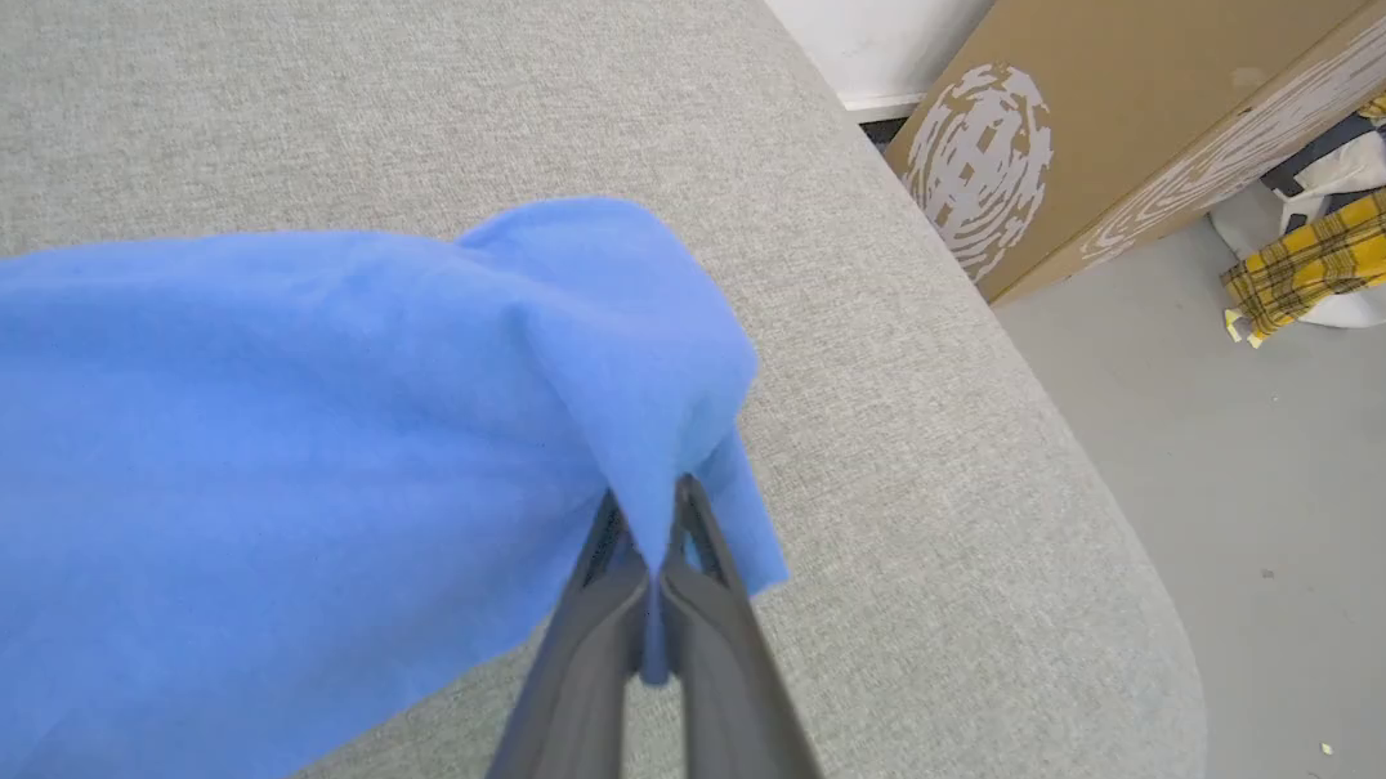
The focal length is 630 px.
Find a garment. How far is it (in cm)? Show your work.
Position in the image: (232, 459)
Edge pixels: (263, 236), (313, 759)
Size in pixels = √((313 − 263)² + (759 − 236)²) = 525 px
Actual size ≈ 12.2 cm
Distance from the camera = focal length × actual size / size in pixels = 630 × 12.2 / 525 = 14.6 cm
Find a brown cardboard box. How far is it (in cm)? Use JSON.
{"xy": [1154, 66], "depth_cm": 56.3}
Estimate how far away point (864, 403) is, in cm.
21.3
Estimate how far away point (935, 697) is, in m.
0.176
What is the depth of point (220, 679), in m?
0.127
